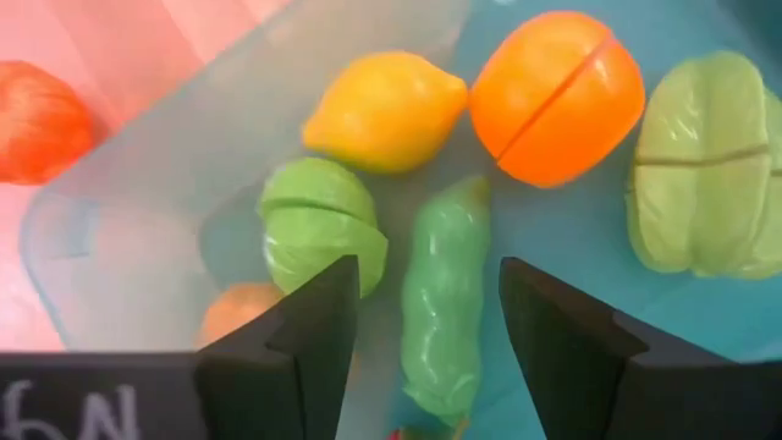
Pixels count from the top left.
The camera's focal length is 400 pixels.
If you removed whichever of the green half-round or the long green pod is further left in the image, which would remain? the long green pod
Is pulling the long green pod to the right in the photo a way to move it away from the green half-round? yes
